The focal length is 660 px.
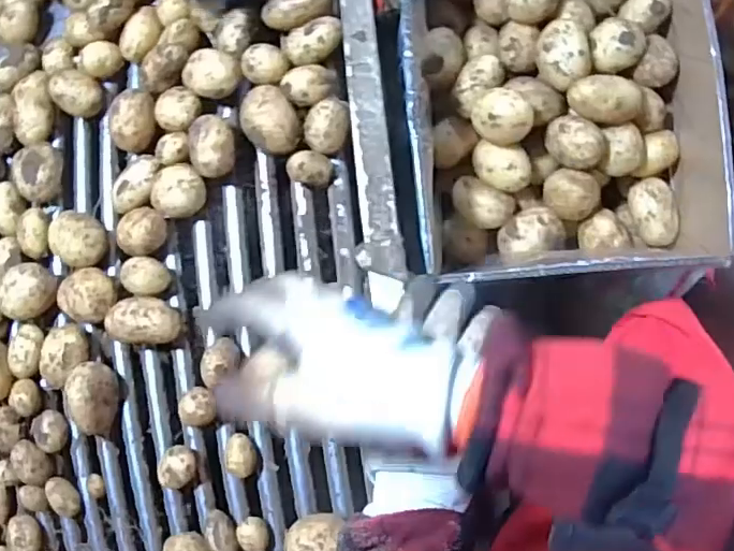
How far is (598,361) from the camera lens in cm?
30.6

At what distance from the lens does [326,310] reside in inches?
13.93

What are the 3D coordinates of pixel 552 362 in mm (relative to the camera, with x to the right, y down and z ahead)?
(89, 41, 308)

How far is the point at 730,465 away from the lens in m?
0.268

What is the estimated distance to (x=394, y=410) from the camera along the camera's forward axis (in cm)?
32.0

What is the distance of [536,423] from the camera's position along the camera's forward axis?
0.291 metres

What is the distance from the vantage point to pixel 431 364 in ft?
1.053

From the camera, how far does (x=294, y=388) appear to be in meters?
0.339

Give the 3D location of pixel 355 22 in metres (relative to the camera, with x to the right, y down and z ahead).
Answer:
(-0.014, -0.202, 0.500)

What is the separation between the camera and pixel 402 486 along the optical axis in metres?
0.412

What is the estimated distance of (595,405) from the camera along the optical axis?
0.290m
